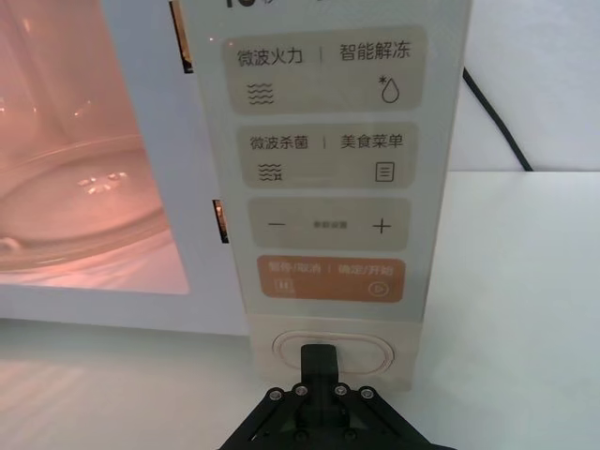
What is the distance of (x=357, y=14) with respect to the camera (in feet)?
0.323

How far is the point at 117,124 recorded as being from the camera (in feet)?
1.437

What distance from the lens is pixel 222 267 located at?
0.166 meters

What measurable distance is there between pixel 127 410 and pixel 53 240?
134mm

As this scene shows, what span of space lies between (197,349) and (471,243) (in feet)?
0.770

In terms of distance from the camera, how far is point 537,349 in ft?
0.731

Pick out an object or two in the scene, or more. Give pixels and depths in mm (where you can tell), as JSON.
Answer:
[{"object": "black cable", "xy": [498, 120]}, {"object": "cream pill-shaped button", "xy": [361, 349], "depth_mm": 172}, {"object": "orange key", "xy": [329, 279], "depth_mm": 152}]

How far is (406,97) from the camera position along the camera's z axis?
10.9 centimetres

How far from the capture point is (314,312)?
6.43 inches

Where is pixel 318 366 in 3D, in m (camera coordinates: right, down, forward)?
(0.008, 0.060, 0.159)

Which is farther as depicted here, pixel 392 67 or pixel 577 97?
pixel 577 97

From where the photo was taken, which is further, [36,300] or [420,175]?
[36,300]

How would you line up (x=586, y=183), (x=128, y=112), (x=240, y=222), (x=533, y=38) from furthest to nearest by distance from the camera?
(x=128, y=112) > (x=586, y=183) > (x=533, y=38) > (x=240, y=222)

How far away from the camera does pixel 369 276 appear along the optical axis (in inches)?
5.80

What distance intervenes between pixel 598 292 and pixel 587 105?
0.697 ft

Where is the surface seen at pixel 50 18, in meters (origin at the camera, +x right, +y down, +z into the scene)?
(-0.262, -0.220, 0.385)

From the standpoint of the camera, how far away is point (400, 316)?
15.8 centimetres

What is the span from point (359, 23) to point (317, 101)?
2.4 cm
